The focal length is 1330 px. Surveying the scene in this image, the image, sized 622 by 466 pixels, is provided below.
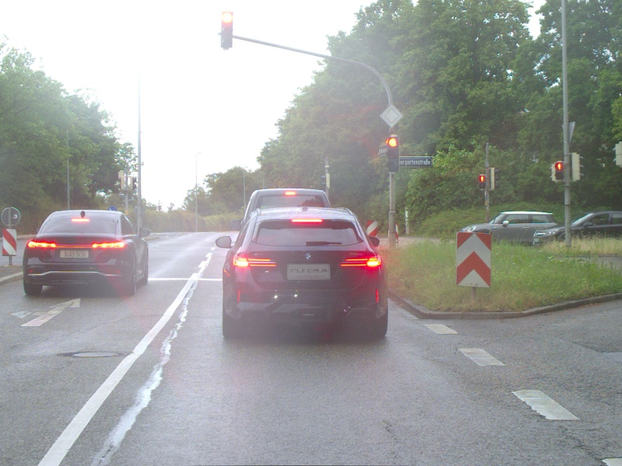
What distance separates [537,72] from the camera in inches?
2510

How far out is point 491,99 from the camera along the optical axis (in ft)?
221

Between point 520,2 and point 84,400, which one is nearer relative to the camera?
point 84,400

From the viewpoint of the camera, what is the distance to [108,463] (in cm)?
806

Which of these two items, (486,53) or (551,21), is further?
(486,53)

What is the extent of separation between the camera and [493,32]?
230 feet

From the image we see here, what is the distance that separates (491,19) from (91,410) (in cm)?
6154

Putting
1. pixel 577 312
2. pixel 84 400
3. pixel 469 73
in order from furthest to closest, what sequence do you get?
1. pixel 469 73
2. pixel 577 312
3. pixel 84 400

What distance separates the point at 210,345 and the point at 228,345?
21cm

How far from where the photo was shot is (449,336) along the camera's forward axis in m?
15.5

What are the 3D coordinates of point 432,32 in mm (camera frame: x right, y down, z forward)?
(6503, -10688, 71658)

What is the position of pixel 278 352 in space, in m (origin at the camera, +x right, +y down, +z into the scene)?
(-0.35, 1.27, 14.31)

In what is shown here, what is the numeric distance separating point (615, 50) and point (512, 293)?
4888 cm

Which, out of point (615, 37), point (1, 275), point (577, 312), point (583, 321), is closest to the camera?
point (583, 321)

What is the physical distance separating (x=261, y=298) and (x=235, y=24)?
16.2 meters

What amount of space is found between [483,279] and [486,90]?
50463 mm

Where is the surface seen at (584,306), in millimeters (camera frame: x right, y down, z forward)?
(3961, 1061, 19334)

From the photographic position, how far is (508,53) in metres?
69.6

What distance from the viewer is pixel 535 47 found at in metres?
62.9

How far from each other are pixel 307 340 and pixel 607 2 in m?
48.2

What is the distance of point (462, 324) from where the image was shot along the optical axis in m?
17.7

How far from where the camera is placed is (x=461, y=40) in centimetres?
6984

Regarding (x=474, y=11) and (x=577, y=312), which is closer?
(x=577, y=312)
